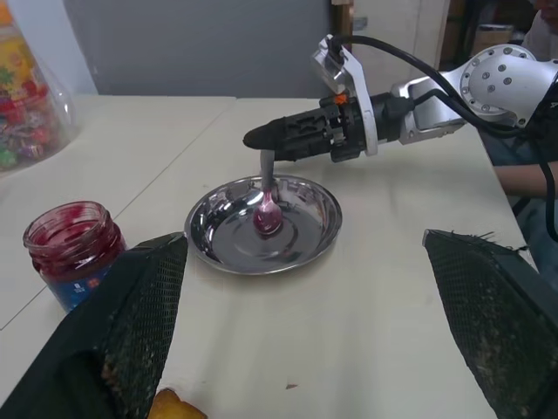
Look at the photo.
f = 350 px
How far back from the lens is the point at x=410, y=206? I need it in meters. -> 0.346 m
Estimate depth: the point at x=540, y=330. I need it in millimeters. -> 59 mm
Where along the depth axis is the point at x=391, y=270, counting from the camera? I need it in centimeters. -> 28.2 cm
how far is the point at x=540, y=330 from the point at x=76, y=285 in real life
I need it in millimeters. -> 251 mm
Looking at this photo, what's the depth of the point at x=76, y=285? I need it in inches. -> 9.0 in
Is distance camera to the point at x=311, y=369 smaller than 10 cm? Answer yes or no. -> No
